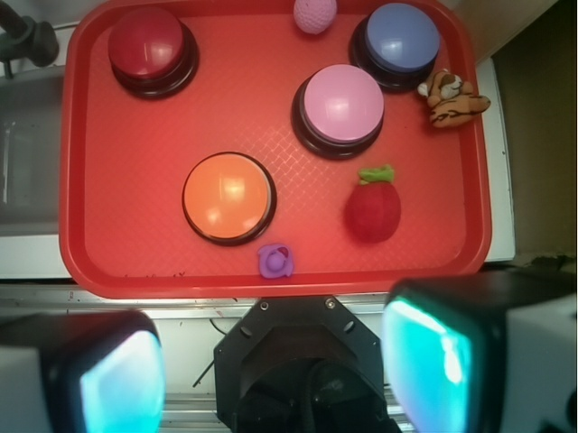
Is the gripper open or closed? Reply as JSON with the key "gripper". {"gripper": "open"}
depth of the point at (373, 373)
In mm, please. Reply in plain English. Somewhere near 269mm.
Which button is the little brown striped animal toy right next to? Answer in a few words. The blue button
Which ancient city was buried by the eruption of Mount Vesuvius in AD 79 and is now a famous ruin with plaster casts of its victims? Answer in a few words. Pompeii
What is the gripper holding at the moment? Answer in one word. Nothing
